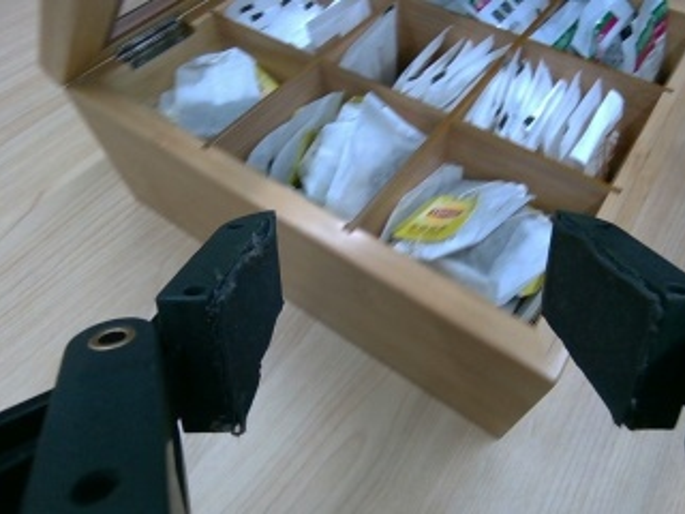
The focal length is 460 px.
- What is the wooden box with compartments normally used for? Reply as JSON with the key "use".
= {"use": "storing and sorting small items such as tea bags"}
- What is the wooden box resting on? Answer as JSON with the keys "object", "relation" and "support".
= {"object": "wooden box", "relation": "on", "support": "light wood-grain surface"}
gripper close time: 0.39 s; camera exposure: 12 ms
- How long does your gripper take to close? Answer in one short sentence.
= My gripper takes 0.39 s to close.
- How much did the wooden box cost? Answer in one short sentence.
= I can't tell the price of the wooden box from the photo.
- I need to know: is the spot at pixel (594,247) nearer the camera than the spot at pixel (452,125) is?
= Yes.
